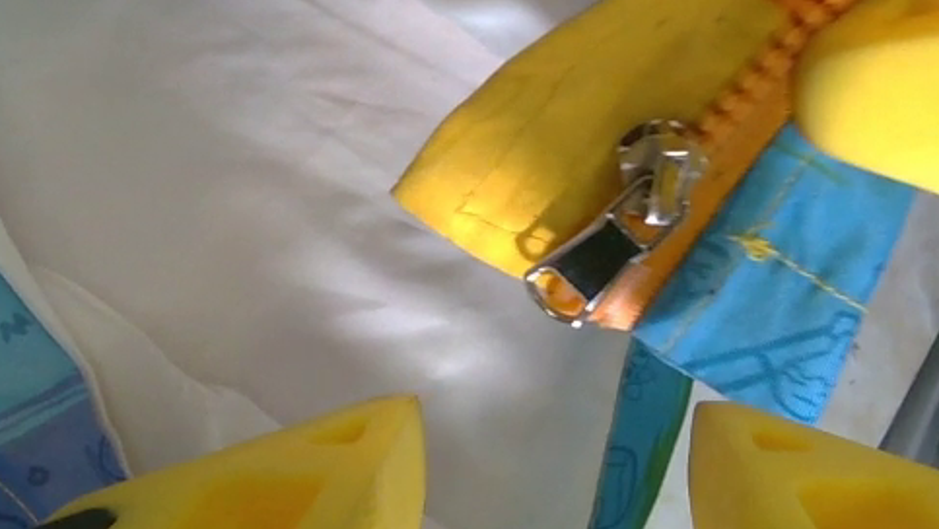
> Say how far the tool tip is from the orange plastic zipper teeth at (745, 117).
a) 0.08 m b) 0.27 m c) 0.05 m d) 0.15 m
c) 0.05 m
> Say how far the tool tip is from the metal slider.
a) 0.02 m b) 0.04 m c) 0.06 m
b) 0.04 m
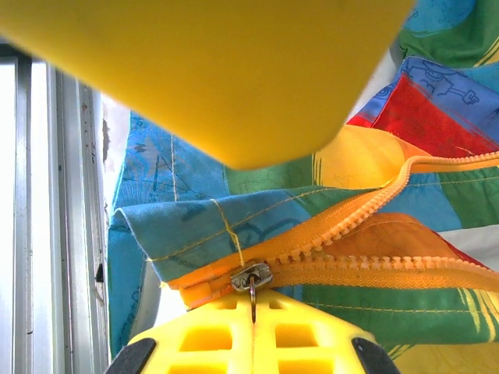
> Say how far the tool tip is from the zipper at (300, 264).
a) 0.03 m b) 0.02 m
b) 0.02 m
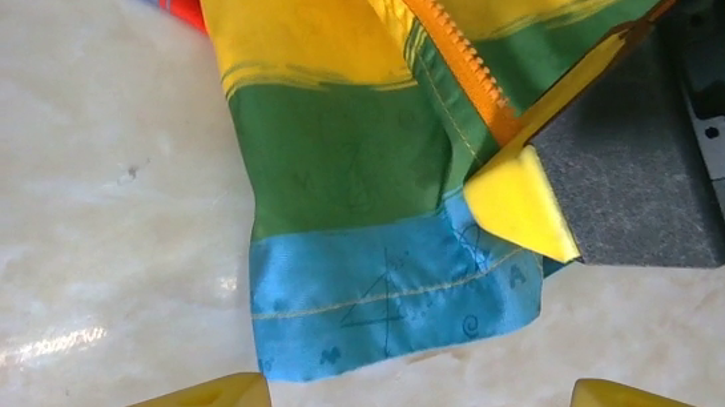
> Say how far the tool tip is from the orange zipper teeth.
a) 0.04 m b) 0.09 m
b) 0.09 m
